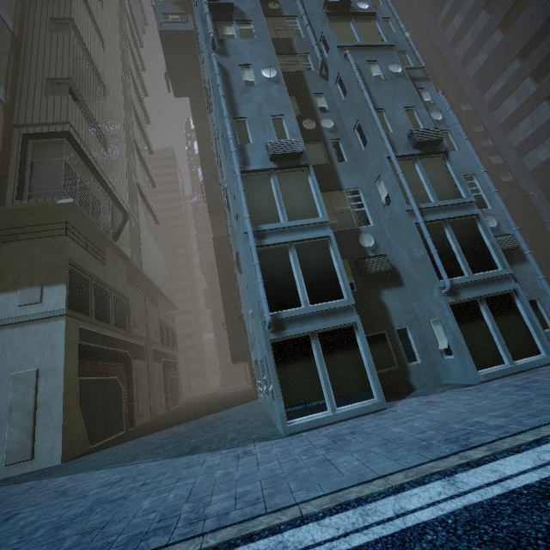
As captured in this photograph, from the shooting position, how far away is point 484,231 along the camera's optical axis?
10312 mm

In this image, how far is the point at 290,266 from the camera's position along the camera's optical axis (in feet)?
29.7

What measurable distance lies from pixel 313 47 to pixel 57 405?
2079cm

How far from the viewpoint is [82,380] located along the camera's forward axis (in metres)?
13.3

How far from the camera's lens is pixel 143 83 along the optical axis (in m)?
43.2

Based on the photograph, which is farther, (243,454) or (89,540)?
(243,454)

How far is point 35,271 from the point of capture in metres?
13.2

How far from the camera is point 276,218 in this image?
9609 millimetres

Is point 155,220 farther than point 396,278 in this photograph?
Yes

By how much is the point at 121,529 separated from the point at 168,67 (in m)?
32.7

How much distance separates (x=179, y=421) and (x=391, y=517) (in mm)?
15812

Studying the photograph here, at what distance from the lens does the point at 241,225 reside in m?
9.49

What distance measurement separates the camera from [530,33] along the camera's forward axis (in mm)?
23109

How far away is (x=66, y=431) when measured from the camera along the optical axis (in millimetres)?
11469

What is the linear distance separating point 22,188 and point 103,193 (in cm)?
644

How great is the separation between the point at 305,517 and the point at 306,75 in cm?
1729

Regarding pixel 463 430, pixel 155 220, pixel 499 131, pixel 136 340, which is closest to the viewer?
pixel 463 430

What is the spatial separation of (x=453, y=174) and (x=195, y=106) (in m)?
28.5

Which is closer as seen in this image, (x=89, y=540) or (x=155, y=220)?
(x=89, y=540)

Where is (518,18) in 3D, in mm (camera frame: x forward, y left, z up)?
(23750, -21041, 22154)

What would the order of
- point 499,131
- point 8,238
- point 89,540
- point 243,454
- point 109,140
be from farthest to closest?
point 499,131 → point 109,140 → point 8,238 → point 243,454 → point 89,540

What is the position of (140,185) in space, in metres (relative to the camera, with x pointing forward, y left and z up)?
(30.62, 14.98, 10.00)

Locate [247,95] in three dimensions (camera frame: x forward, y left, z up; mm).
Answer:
(11258, 1108, 7335)
